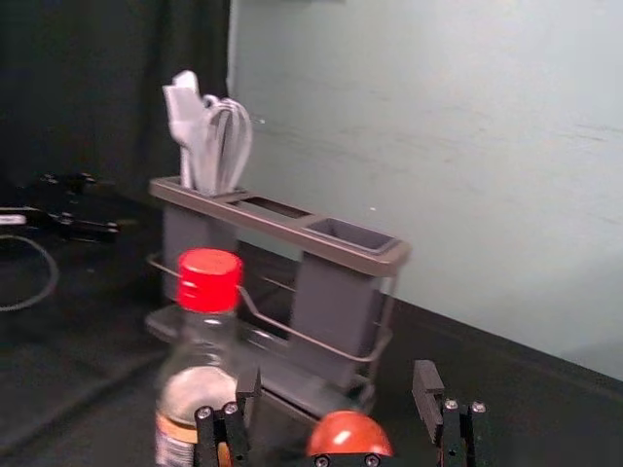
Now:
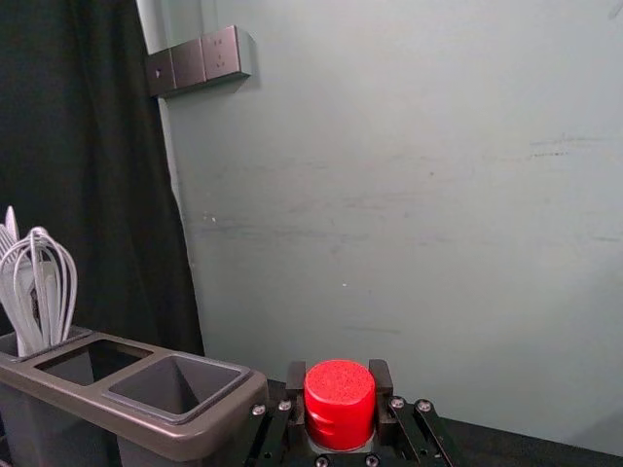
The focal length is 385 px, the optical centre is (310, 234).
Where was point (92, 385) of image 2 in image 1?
[289, 223]
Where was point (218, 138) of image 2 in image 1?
[287, 43]
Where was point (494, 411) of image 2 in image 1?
hidden
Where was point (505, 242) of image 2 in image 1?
[525, 204]
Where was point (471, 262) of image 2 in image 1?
[491, 214]
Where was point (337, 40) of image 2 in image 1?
out of view
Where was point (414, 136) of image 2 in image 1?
[478, 91]
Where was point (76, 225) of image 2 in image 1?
[136, 94]
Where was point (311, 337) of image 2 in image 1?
hidden
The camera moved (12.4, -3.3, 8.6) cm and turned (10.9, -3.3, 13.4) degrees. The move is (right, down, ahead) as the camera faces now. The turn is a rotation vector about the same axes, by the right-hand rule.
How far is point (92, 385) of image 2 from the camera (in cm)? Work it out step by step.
Match in image 1: (289, 223)
Lens distortion: small
Corrected for the turn = (289, 223) rotated by (-10.9, 3.3, -13.4) degrees = (318, 299)
Parallax in x = 318 - 92 = 226 px
Pixels from centre = 318 - 310 = 8 px
Depth = (focal length * move right - pixels from centre * move ahead) / parallax = (385 * 12.4 - 8 * 8.6) / 226 = (4774 - 68.8) / 226 = 4705.2 / 226 = 20.8 cm
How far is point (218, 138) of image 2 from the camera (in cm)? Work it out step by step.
Match in image 1: (287, 43)
Lens distortion: small
Corrected for the turn = (287, 43) rotated by (-10.9, 3.3, -13.4) degrees = (278, 134)
Parallax in x = 278 - 218 = 60 px
Pixels from centre = 278 - 310 = -32 px
Depth = (focal length * move right - pixels from centre * move ahead) / parallax = (385 * 12.4 - (-32) * 8.6) / 60 = (4774 - (-275.2)) / 60 = 5049.2 / 60 = 84.2 cm
